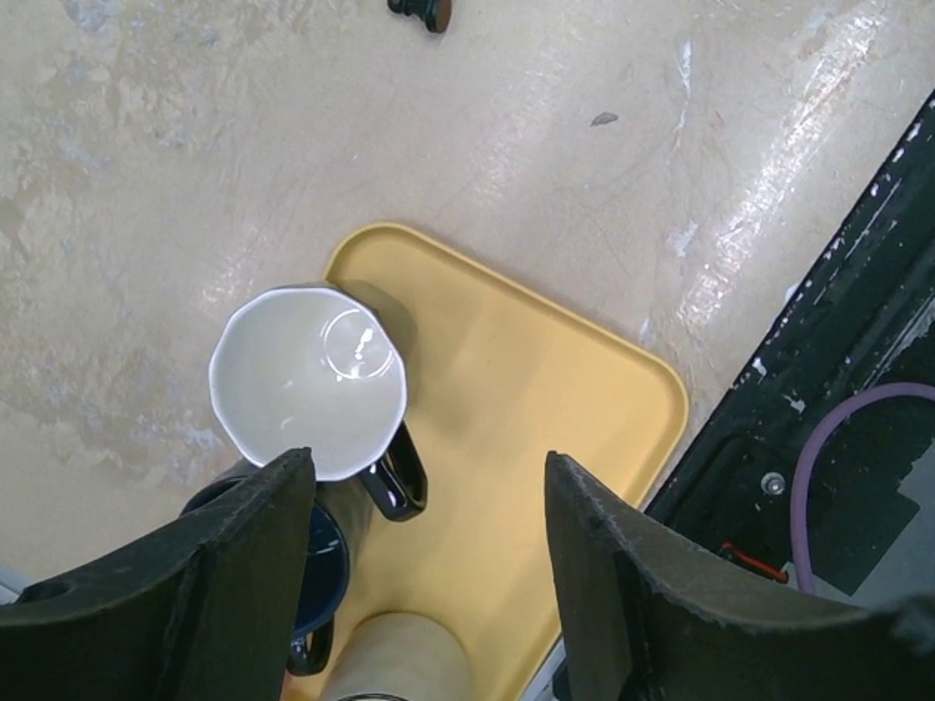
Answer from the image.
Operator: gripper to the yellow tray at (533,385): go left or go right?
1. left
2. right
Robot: 2
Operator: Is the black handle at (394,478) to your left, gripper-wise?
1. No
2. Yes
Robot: 2
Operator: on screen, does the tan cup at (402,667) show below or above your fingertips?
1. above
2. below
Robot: 2
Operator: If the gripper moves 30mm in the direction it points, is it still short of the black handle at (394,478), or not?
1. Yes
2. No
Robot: 1
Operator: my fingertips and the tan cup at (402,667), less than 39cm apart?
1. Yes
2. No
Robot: 1
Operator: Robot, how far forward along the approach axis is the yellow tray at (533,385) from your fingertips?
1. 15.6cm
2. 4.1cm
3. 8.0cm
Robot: 1
